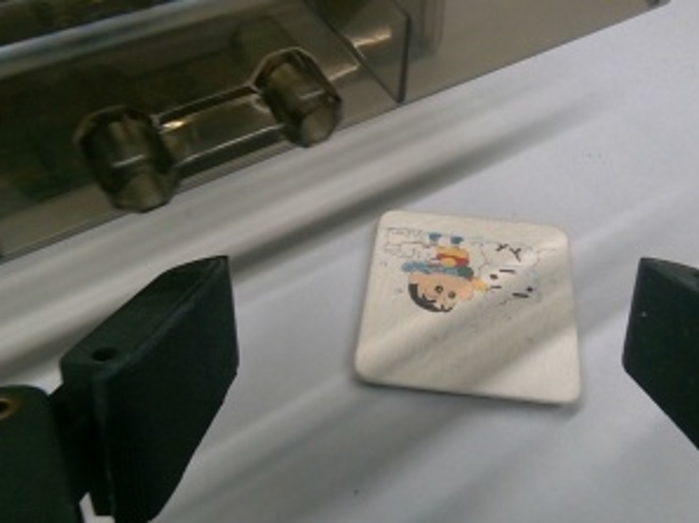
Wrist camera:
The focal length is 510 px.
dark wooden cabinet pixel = No dark wooden cabinet in view
